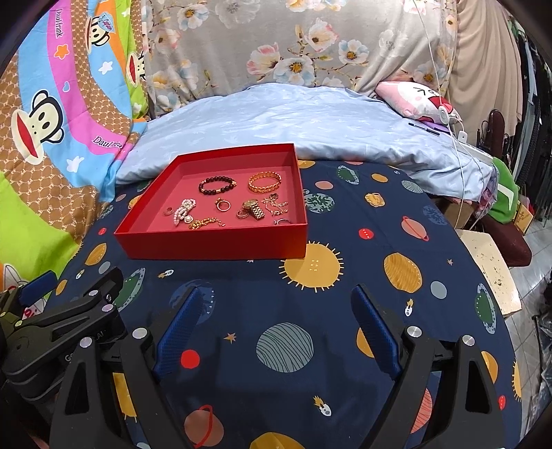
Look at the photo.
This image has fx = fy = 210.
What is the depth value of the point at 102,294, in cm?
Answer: 9.7 cm
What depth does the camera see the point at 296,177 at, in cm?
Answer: 31.2 cm
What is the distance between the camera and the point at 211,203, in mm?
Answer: 330 mm
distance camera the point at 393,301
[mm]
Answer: 188 mm
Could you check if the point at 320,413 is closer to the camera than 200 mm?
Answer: Yep
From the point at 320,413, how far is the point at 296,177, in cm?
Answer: 29.5 cm
